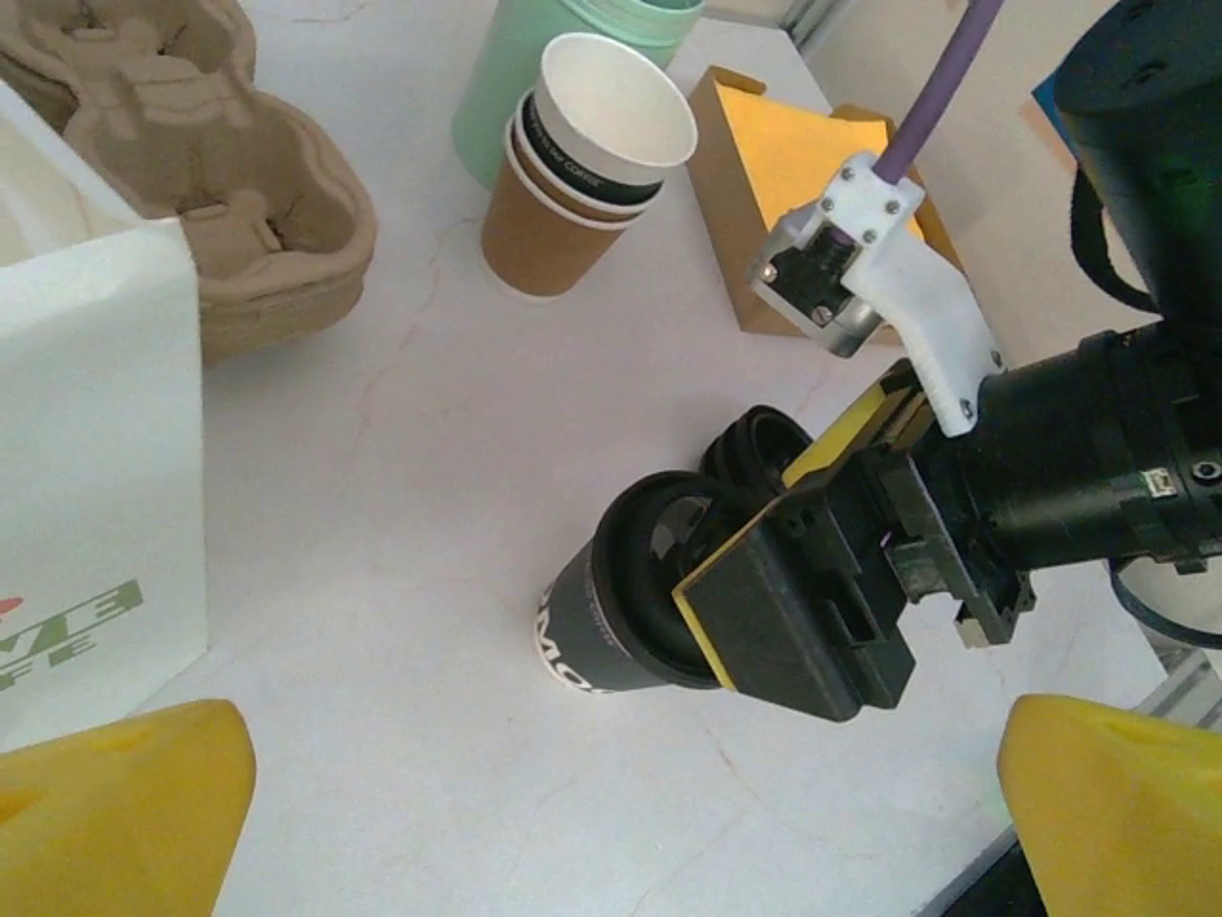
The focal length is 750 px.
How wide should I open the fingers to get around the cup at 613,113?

8.5 cm

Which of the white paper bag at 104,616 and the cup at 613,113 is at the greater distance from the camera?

the cup

